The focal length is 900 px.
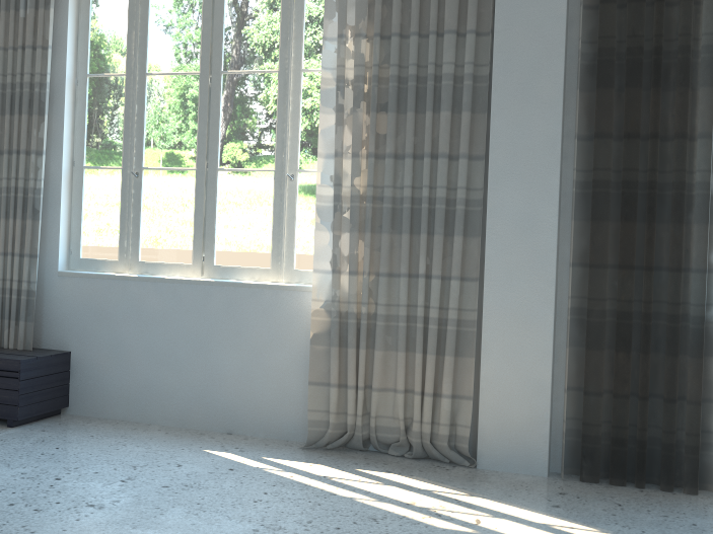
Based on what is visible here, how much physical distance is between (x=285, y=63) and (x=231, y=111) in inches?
17.9

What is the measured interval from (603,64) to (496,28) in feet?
1.96

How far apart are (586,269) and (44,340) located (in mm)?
3453

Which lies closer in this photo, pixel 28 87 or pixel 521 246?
pixel 521 246

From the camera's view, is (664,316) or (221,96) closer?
(664,316)

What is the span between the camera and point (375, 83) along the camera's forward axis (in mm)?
5039

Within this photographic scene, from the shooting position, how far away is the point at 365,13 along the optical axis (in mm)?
5054

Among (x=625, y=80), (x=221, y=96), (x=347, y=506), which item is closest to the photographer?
(x=347, y=506)

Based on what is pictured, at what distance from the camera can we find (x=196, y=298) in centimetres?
550

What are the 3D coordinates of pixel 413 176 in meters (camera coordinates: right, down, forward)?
(0.32, -0.51, 5.02)

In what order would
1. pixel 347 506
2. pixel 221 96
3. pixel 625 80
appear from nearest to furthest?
pixel 347 506 < pixel 625 80 < pixel 221 96

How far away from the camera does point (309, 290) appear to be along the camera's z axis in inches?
208

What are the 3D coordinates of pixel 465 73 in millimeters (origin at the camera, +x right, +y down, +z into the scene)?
(590, -1055, 4884)

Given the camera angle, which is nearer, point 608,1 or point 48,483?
point 48,483

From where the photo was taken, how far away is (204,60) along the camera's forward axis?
557 cm

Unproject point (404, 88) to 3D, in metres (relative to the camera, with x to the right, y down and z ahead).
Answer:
(0.27, -1.01, 5.05)

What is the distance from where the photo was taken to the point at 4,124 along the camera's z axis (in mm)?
5828

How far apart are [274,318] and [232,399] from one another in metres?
0.57

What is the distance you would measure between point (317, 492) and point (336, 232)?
1503mm

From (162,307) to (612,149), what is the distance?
2818 mm

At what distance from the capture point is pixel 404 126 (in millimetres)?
5056

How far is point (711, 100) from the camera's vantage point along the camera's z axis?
449cm

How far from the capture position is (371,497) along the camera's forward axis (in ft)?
14.0
